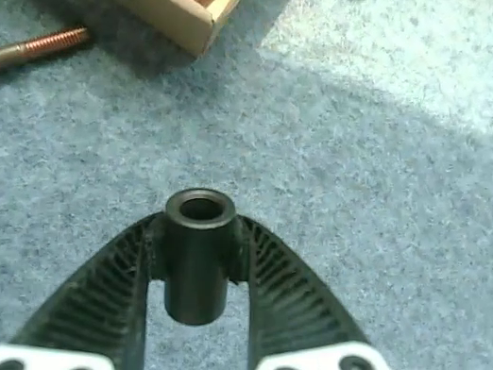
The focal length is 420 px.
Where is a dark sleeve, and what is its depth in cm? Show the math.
Location: (195, 260)
Endpoints: (197, 188), (201, 323)
Span in the image = sqrt((201 - 197)^2 + (323 - 188)^2) = 135 px
Physical span: about 3.7 cm
Depth = focal length * physical span / span in the image = 420 * 3.7 / 135 = 11.5 cm
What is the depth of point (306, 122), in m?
0.213
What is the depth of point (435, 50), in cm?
22.4
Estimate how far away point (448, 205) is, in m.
0.223
